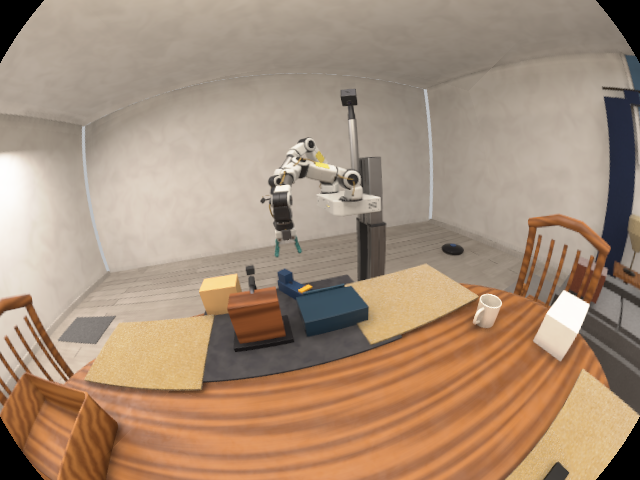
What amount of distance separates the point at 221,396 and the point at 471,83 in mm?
4627

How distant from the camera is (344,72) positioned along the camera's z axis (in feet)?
9.94

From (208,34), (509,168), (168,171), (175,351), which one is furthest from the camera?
(168,171)

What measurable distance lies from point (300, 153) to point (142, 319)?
7.872 feet

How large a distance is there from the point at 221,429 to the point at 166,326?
480mm

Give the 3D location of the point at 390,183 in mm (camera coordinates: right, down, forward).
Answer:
(1378, -1104, 4064)

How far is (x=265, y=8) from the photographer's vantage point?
3.961 ft

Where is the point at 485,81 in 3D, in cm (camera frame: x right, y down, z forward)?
(266.4, -255.2, 216.7)

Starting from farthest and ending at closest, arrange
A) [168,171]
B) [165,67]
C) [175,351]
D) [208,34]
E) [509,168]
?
[168,171] > [509,168] > [165,67] > [208,34] > [175,351]

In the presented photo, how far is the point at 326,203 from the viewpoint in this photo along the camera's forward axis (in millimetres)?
1223

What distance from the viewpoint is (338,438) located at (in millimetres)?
312

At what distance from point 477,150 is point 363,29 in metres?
2.63

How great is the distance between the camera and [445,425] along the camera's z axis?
0.945 feet

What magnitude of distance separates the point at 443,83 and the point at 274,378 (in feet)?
16.11

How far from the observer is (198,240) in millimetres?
3407

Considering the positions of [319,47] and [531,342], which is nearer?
[531,342]

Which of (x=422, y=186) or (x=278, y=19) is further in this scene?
(x=422, y=186)

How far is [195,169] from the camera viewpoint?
306.1 cm

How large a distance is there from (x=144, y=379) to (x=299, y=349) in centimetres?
48.1

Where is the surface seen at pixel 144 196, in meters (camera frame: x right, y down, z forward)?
(-3.017, -0.748, 2.898)

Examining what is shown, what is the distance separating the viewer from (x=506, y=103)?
1.99 m

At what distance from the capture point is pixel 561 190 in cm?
155.0

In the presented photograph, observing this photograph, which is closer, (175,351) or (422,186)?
(175,351)
